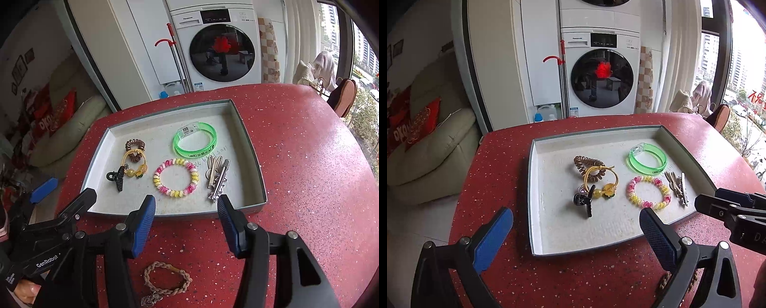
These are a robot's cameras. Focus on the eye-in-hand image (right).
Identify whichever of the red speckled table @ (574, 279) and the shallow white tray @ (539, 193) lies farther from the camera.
the shallow white tray
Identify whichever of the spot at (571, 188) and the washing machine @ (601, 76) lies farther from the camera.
the washing machine @ (601, 76)
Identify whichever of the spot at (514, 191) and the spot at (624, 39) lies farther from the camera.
the spot at (624, 39)
